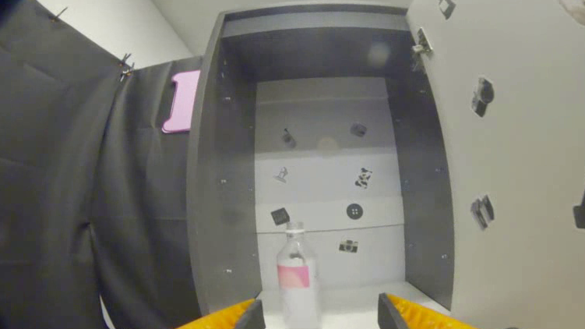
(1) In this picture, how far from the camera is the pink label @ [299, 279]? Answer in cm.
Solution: I'd say 32.8 centimeters.
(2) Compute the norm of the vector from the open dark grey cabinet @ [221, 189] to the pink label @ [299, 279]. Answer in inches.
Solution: Roughly 8.4 inches in a straight line.
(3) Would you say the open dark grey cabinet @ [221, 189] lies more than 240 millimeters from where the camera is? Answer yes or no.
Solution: yes
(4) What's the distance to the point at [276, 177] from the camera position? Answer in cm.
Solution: It's about 63.6 centimeters away.
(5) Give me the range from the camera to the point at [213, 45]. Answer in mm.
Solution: Depth: 401 millimeters.
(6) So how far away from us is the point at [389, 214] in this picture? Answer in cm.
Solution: Approximately 58.1 centimeters.
